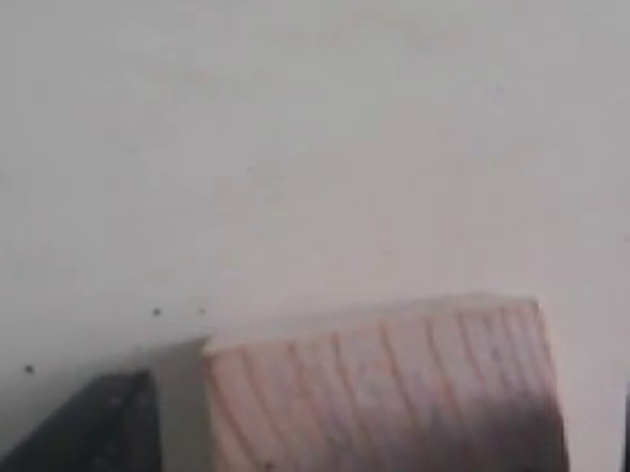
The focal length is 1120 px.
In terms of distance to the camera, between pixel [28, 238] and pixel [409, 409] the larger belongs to pixel [28, 238].
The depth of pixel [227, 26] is 166 mm.
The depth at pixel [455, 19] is 168 mm.
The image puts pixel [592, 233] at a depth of 168 mm.
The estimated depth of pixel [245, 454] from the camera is 108 mm.
